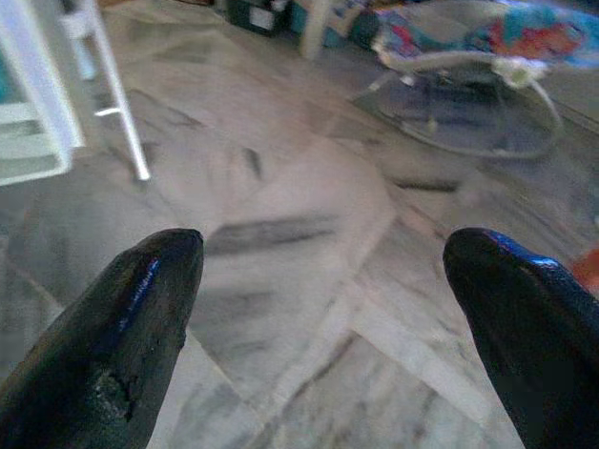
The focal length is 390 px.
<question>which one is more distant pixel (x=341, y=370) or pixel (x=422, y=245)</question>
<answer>Pixel (x=422, y=245)</answer>
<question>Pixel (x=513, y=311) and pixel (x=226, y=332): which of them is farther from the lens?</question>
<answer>Pixel (x=226, y=332)</answer>
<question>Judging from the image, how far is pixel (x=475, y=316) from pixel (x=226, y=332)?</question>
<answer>About 76.0 centimeters</answer>
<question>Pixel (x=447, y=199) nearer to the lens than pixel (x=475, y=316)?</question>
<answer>No</answer>
